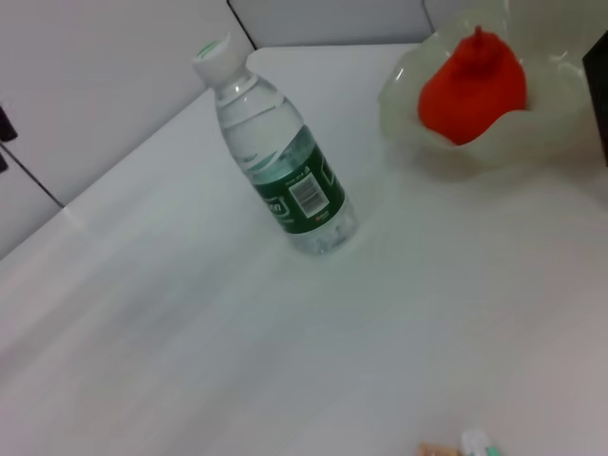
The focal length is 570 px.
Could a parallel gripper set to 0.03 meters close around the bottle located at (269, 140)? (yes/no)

no

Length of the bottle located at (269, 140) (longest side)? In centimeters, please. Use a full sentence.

Physically, the bottle located at (269, 140) is about 18.0 centimeters in length.

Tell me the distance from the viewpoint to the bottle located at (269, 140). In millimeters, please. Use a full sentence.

The z-distance from the camera to the bottle located at (269, 140) is 408 millimeters.

